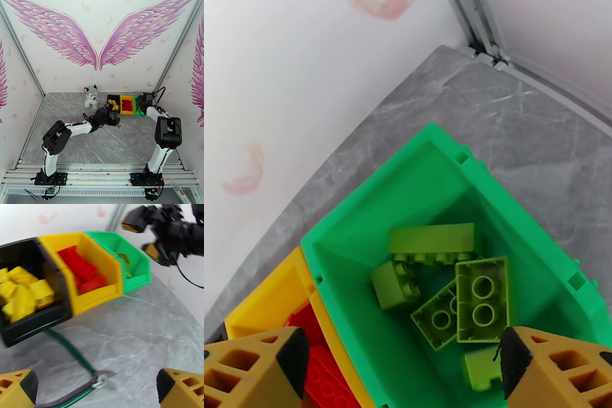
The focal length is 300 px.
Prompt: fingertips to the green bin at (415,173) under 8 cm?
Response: No.

